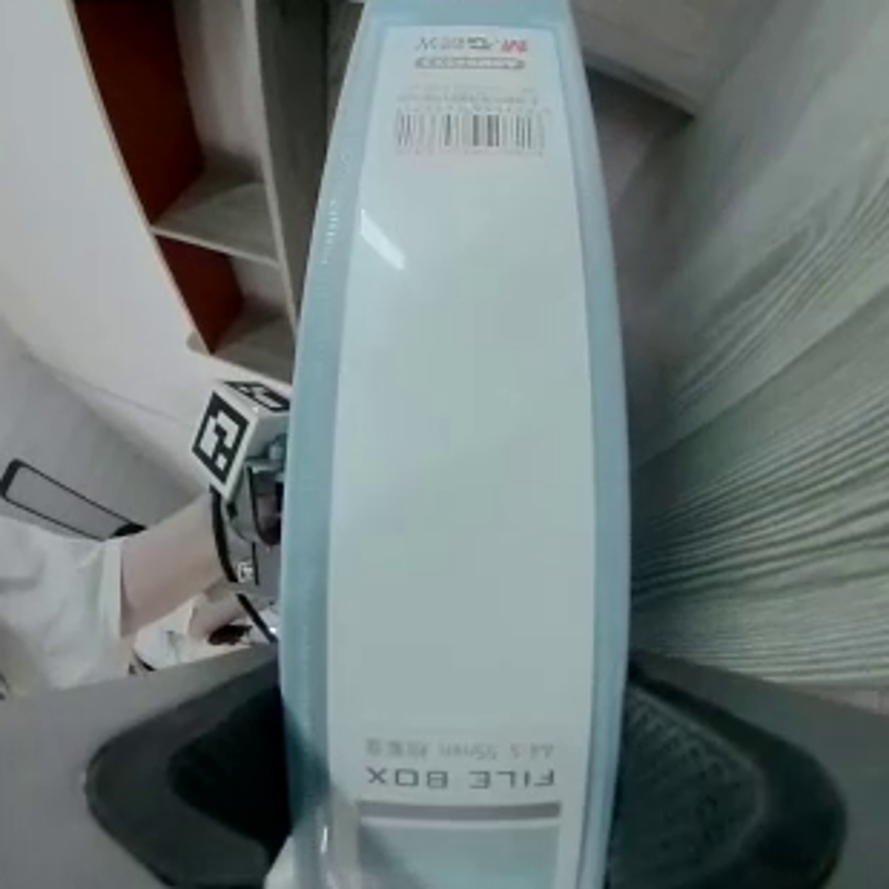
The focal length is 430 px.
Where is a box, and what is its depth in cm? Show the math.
Pixel: (468, 425)
Endpoints: (288, 434), (626, 434)
Size in pixels = 626 - 288 = 338 px
Real size ~ 5.5 cm
Depth = focal length * real size / size in pixels = 430 * 5.5 / 338 = 7.0 cm
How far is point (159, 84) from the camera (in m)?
0.368
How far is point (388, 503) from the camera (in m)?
0.066
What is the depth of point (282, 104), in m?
0.324
